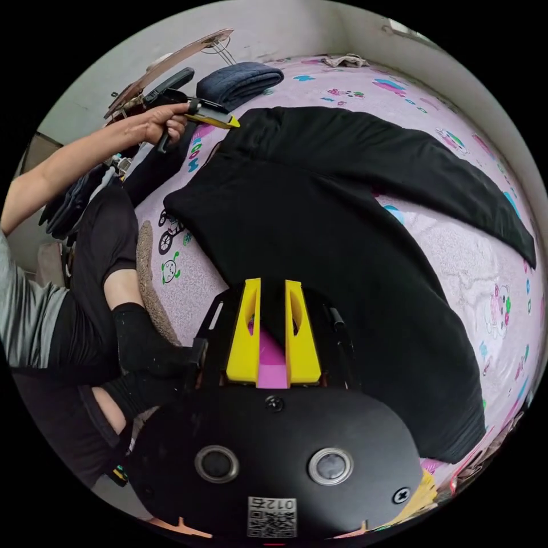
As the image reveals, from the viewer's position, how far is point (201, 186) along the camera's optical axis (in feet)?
1.507

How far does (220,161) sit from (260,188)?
256 mm

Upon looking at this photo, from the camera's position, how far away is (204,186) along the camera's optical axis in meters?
0.455

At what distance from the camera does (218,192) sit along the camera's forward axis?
429 millimetres

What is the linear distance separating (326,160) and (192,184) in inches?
18.19

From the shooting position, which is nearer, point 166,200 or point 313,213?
point 313,213

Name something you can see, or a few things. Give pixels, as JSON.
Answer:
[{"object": "patterned mat", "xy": [456, 251]}]

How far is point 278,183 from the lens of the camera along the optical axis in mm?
377

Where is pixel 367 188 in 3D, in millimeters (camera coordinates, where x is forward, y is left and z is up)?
(322, -225, 223)

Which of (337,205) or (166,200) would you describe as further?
(166,200)

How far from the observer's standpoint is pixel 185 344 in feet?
1.296

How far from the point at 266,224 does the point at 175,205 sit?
0.356 m

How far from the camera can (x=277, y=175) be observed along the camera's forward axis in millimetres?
386

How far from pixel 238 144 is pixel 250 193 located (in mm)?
276

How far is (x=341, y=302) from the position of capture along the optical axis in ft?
0.858

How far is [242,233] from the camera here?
14.42 inches

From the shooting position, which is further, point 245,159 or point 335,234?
point 245,159

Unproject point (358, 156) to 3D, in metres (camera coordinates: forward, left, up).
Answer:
(0.329, -0.225, 0.335)
